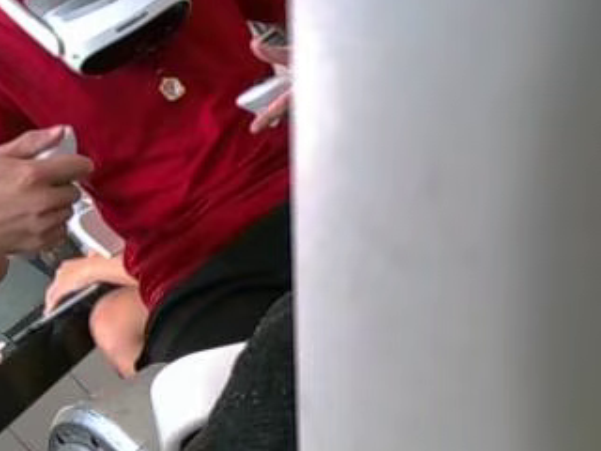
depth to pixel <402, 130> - 3.9 cm
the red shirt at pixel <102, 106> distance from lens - 102.7 cm
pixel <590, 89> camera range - 3.5 cm
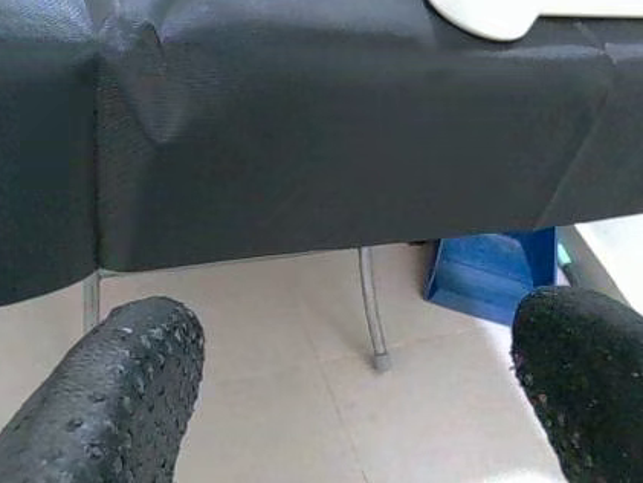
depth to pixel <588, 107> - 33.6 cm
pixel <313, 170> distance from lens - 30.1 cm
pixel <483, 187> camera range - 35.4 cm
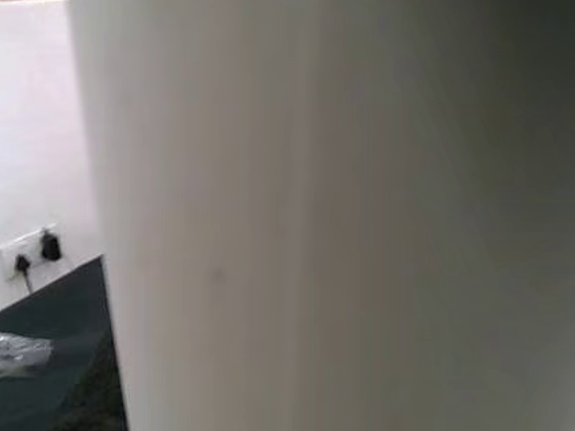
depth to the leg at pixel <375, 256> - 4.0 cm
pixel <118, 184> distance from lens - 4.3 cm
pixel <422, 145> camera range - 3.8 cm
